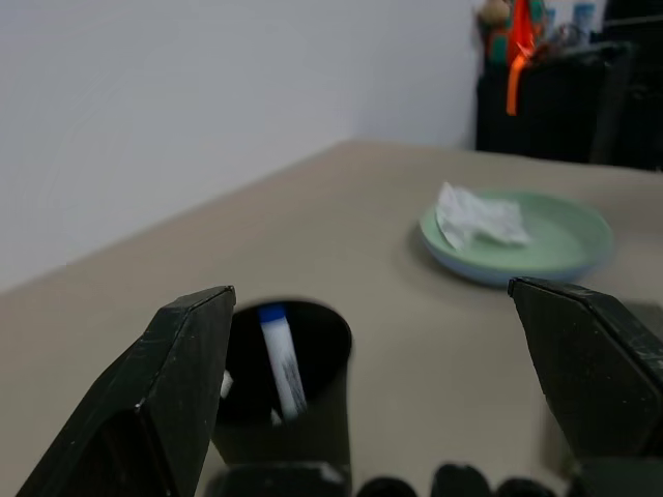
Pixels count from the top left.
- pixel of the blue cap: (271, 313)
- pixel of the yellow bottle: No yellow bottle visible
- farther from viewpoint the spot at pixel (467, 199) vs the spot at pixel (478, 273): The spot at pixel (467, 199)
